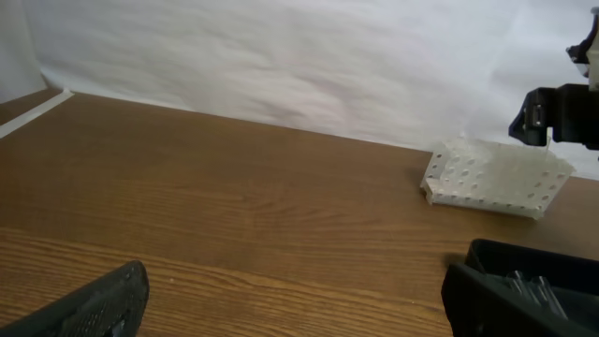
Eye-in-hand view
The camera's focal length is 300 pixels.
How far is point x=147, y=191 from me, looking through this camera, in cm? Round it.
About 39 cm.

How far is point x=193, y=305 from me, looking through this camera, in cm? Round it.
About 27 cm.

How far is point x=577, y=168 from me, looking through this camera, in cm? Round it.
About 62 cm.

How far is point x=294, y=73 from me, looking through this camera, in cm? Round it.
About 58 cm.

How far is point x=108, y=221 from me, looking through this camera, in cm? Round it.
About 34 cm.

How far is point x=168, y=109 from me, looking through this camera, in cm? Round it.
About 63 cm.

